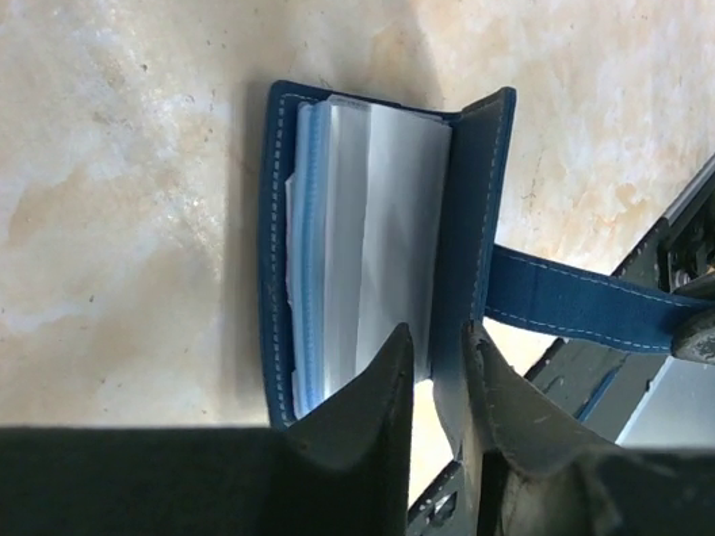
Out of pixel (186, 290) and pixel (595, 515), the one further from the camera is pixel (186, 290).
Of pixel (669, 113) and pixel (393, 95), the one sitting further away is pixel (669, 113).
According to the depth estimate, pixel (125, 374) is 0.163 m from the camera.
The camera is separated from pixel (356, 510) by 0.049 m.
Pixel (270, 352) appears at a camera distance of 0.180 m.
